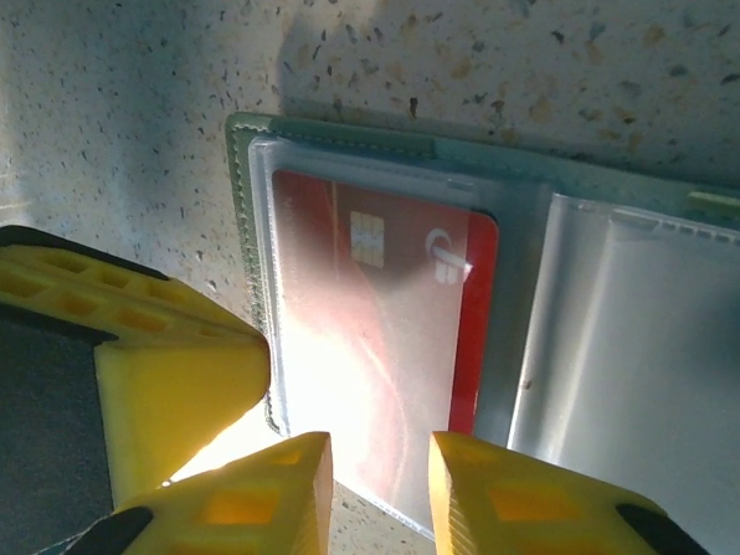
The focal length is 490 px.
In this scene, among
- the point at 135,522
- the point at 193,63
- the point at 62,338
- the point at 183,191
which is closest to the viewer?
the point at 135,522

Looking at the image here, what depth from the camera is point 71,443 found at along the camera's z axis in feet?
0.285

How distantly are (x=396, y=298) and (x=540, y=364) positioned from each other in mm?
30

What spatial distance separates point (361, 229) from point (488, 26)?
42 mm

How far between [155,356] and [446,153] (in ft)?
0.218

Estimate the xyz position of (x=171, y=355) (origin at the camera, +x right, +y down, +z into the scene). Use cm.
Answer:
(-3.8, 1.5, 9.3)

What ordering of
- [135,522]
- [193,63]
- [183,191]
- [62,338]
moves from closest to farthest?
[135,522] < [62,338] < [193,63] < [183,191]

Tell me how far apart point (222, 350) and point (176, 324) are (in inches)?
0.45

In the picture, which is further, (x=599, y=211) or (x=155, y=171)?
(x=155, y=171)

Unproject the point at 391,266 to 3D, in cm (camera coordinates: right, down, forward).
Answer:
(0.4, -0.2, 9.7)

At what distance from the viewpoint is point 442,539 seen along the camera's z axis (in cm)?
7.9

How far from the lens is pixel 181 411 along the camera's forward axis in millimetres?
97

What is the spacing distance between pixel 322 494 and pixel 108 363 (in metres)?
0.044

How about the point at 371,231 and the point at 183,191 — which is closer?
the point at 371,231

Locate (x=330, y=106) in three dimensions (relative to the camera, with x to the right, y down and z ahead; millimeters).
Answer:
(-9, -38, 108)

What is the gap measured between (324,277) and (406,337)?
2.4 cm

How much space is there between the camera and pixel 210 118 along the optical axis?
0.138 meters

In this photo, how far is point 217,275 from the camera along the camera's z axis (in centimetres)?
16.7

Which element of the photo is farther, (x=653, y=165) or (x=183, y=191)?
(x=183, y=191)

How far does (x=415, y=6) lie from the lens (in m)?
0.087

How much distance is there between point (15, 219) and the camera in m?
0.309

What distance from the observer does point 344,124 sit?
0.106m

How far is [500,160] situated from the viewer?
85mm
